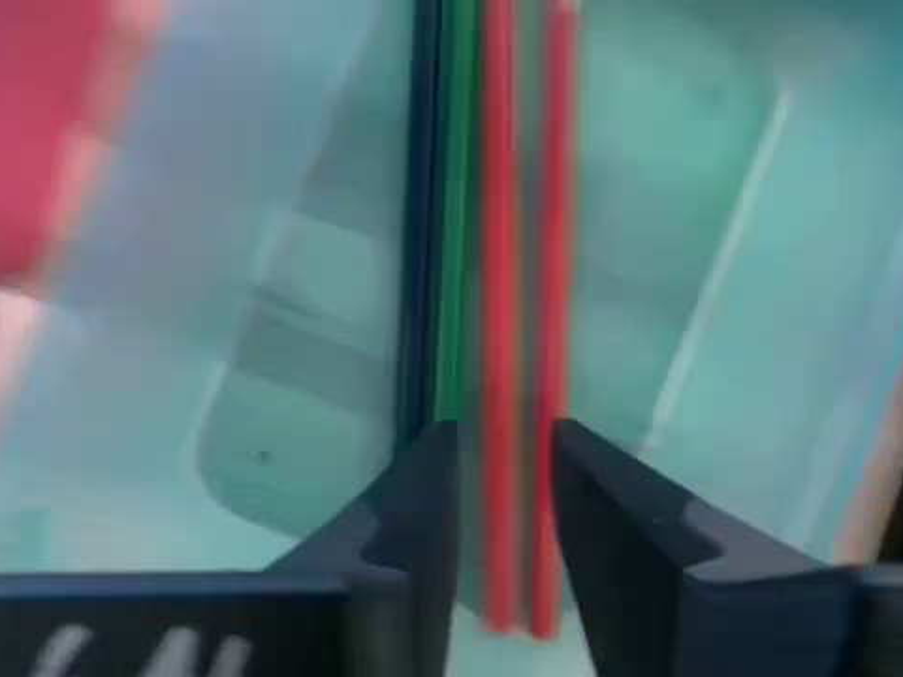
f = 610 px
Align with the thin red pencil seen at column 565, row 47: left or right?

Right.

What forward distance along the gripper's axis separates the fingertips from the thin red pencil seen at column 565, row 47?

~3.2 inches.

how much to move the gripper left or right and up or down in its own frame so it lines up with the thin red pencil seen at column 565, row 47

0.7 inches to the right / 2.8 inches up.

